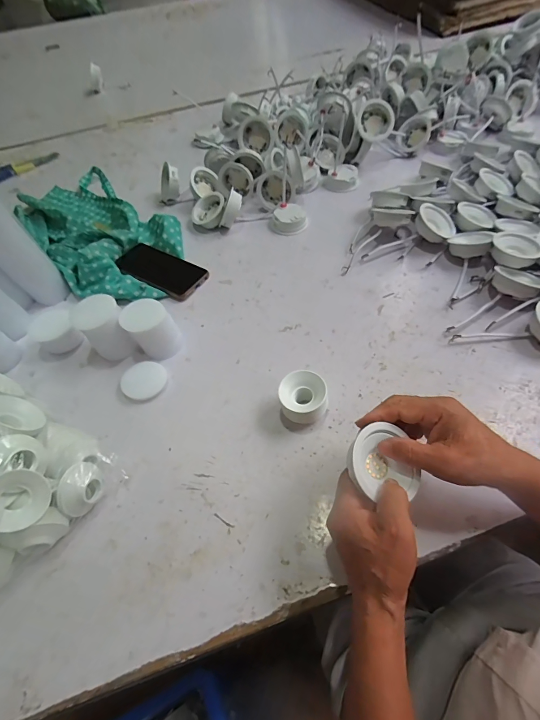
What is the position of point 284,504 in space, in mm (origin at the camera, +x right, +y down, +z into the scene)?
(17, 162, 391)

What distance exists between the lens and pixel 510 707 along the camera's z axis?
24.9cm

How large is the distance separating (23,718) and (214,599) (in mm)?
183

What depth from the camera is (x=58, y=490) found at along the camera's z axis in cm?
37.5

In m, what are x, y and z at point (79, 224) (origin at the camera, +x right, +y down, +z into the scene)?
(-0.353, -0.251, 0.712)

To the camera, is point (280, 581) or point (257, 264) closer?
point (280, 581)

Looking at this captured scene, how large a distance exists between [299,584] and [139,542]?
0.585 ft

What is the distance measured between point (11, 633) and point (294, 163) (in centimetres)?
76.2

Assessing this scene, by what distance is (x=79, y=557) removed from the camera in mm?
383

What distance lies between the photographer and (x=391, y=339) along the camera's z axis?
505 mm

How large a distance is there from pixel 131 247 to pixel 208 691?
74.9 centimetres

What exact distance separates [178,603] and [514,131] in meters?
1.056

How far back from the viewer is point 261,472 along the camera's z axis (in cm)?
41.4

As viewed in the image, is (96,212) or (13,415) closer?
(13,415)

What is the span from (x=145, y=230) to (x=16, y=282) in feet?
0.769

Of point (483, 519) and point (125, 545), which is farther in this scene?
point (125, 545)

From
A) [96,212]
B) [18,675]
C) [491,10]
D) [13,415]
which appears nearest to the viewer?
[18,675]

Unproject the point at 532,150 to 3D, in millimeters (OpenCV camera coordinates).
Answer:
(504, -398, 684)

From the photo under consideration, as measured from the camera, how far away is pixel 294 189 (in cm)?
69.8

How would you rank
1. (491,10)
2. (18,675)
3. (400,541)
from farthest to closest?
1. (491,10)
2. (18,675)
3. (400,541)

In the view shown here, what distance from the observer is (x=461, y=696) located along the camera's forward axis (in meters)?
0.291

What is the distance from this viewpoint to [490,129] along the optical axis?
2.634 feet

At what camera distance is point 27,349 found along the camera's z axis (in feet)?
1.887
